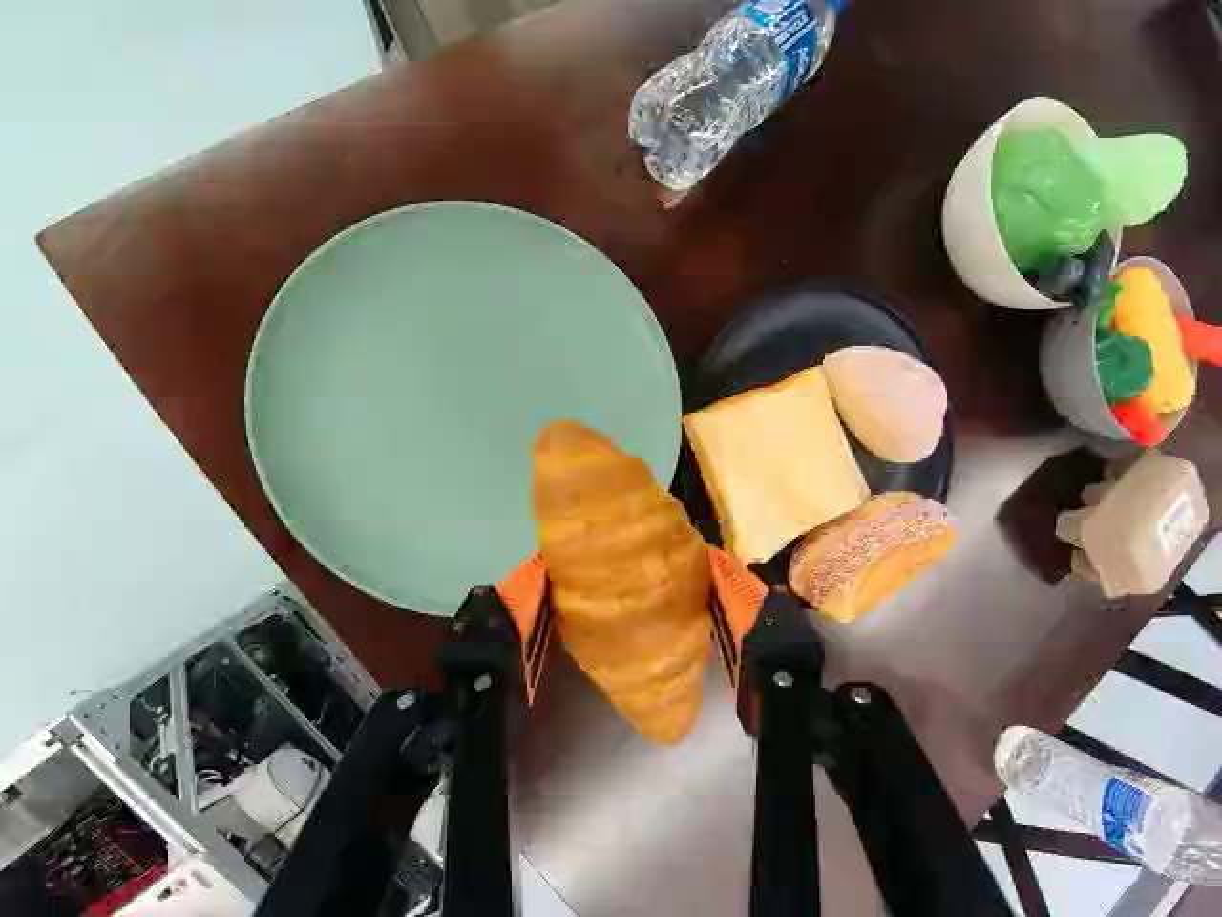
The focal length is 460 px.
Q1. how wide would u say the croissant located at x=625, y=562 is
Reply in plain English.
A1. The croissant located at x=625, y=562 measures 5.8 cm across.

Q2. What is the length of the croissant located at x=625, y=562 at its widest or tallest, whichever is longer? Reply in plain English.
A2. The span of the croissant located at x=625, y=562 along its longest direction is 12.6 cm.

Q3. What's the distance from my viewpoint to the bread slice located at x=774, y=457? Reply in plain English.
A3. By my estimate, the bread slice located at x=774, y=457 is 32.1 cm from the camera.

Q4. distance camera the black plate located at x=795, y=325
Reply in plain English.
A4. From where the picture was taken, the black plate located at x=795, y=325 is about 35.7 cm away.

Q5. i need the depth for the croissant located at x=625, y=562
Reply in plain English.
A5. The depth of the croissant located at x=625, y=562 is 16.0 cm.

